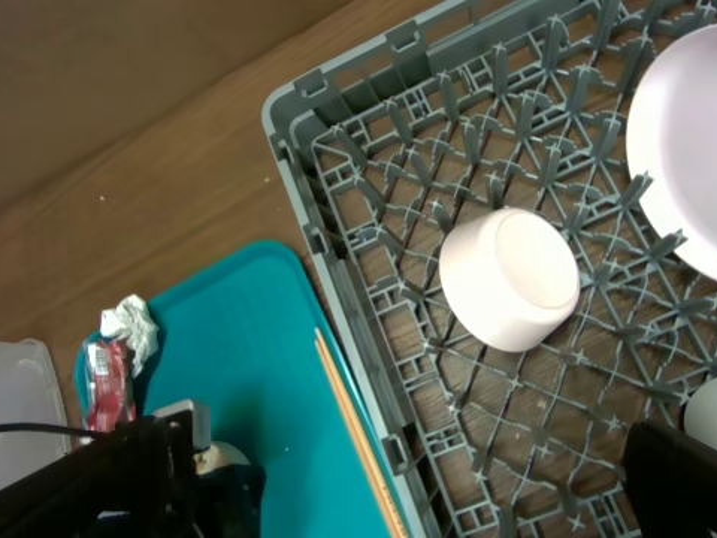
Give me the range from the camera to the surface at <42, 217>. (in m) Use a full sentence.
The depth of the surface at <42, 217> is 0.668 m.

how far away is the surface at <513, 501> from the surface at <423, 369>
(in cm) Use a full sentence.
The straight-line distance between the surface at <423, 369> and the surface at <513, 501> is 14.0 cm.

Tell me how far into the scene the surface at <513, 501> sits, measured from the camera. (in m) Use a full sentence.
The surface at <513, 501> is at a depth of 0.418 m.

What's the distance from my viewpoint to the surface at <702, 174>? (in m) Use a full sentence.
The estimated depth of the surface at <702, 174> from the camera is 0.345 m.

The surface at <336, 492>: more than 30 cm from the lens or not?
Yes.

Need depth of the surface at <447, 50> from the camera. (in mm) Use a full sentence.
The distance from the camera to the surface at <447, 50> is 467 mm.

